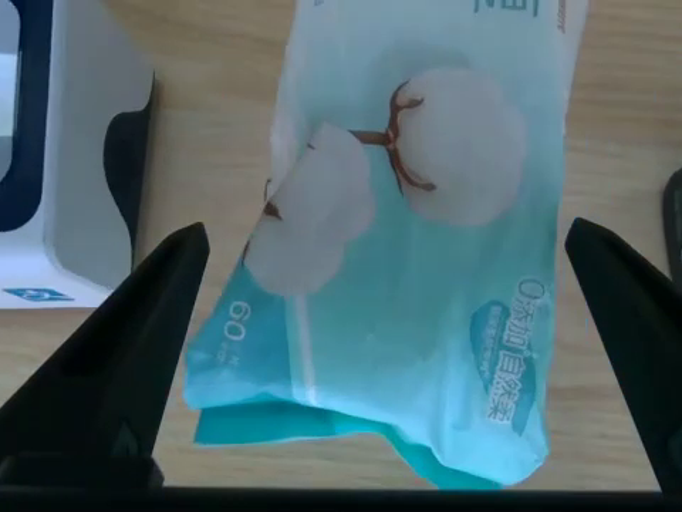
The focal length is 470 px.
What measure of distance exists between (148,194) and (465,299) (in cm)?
15.3

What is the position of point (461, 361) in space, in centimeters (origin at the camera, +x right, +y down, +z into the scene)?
(3.3, 2.9, 12.4)

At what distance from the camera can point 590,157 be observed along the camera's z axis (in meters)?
0.209

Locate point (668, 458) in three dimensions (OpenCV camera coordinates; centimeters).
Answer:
(6.0, 3.7, 8.2)

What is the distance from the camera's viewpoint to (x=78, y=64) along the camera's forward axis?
163 mm

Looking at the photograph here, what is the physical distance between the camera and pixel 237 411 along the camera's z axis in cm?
14.2

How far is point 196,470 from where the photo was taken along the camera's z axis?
0.172 metres

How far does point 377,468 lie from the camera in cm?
17.3

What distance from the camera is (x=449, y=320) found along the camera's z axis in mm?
125

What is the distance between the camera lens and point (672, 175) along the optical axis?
0.196 m

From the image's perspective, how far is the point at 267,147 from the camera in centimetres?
21.0

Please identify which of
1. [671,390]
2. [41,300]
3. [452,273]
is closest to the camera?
[671,390]

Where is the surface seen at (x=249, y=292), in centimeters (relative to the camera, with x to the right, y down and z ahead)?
(-2.6, 1.0, 13.1)

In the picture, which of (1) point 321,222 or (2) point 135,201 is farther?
(2) point 135,201

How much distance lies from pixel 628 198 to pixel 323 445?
171mm

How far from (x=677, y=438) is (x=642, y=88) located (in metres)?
0.203

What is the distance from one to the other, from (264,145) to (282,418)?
4.78 inches

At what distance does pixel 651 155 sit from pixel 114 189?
9.35 inches

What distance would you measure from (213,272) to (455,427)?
0.394ft

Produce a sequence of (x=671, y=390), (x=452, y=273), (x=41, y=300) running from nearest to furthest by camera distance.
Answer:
1. (x=671, y=390)
2. (x=452, y=273)
3. (x=41, y=300)

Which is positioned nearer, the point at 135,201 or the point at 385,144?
the point at 385,144

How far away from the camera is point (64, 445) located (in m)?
0.066
